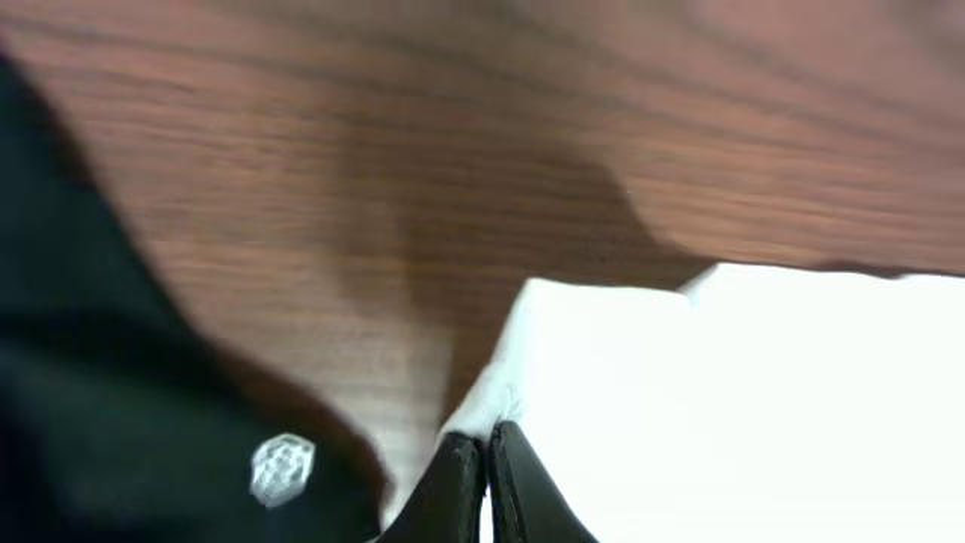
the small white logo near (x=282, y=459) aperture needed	18 mm
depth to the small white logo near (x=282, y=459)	148 mm
